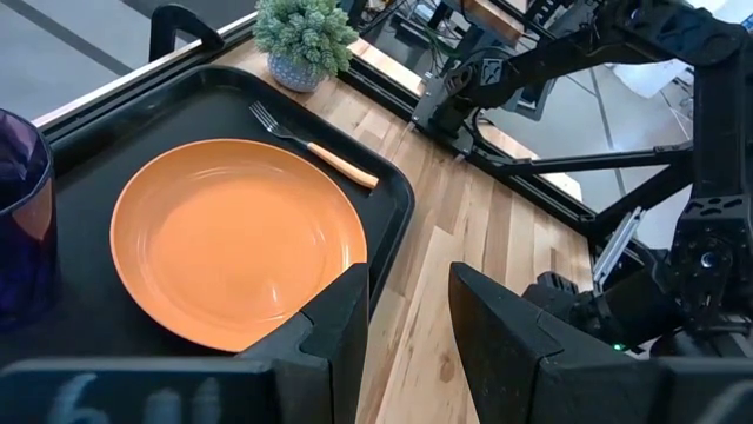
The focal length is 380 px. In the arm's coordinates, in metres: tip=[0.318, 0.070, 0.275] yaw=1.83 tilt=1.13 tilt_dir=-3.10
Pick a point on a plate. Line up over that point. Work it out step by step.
Plate: pixel (237, 230)
Where the gripper would land: below the image
Error right in the image ≈ -0.057 m
Error up in the image ≈ 0.207 m
Image right, in the arm's axes = (cos(yaw), sin(yaw)) = (cos(1.83), sin(1.83)) = (-0.256, 0.967)
Image up, in the arm's axes = (-sin(yaw), cos(yaw)) = (-0.967, -0.256)
Move = error right × image right + error up × image up = -0.057 × (-0.256, 0.967) + 0.207 × (-0.967, -0.256) = (-0.186, -0.108) m
Goal = tip + move = (0.318, 0.070) + (-0.186, -0.108) = (0.132, -0.038) m
Length of the move = √((-0.186)² + (-0.108)²) = 0.215 m
Lined up already (within 0.02 m)? 0.215 ≥ 0.02, so no
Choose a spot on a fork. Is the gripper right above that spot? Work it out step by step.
Fork: pixel (361, 177)
Where the gripper would land: below the image
Error right in the image ≈ 0.082 m
Error up in the image ≈ 0.348 m
Image right, in the arm's axes = (cos(yaw), sin(yaw)) = (cos(1.83), sin(1.83)) = (-0.256, 0.967)
Image up, in the arm's axes = (-sin(yaw), cos(yaw)) = (-0.967, -0.256)
Move = error right × image right + error up × image up = 0.082 × (-0.256, 0.967) + 0.348 × (-0.967, -0.256) = (-0.358, -0.010) m
Goal = tip + move = (0.318, 0.070) + (-0.358, -0.010) = (-0.040, 0.060) m
Length of the move = √((-0.358)² + (-0.010)²) = 0.358 m
Lined up (within 0.02 m)? 0.358 ≥ 0.02, so no
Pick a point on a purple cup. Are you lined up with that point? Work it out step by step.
Purple cup: pixel (30, 275)
Where the gripper would land: below the image
Error right in the image ≈ -0.168 m
Error up in the image ≈ 0.076 m
Image right, in the arm's axes = (cos(yaw), sin(yaw)) = (cos(1.83), sin(1.83)) = (-0.256, 0.967)
Image up, in the arm's axes = (-sin(yaw), cos(yaw)) = (-0.967, -0.256)
Move = error right × image right + error up × image up = -0.168 × (-0.256, 0.967) + 0.076 × (-0.967, -0.256) = (-0.030, -0.182) m
Goal = tip + move = (0.318, 0.070) + (-0.030, -0.182) = (0.288, -0.112) m
Length of the move = √((-0.030)² + (-0.182)²) = 0.184 m
Lined up (within 0.02 m)? 0.184 ≥ 0.02, so no
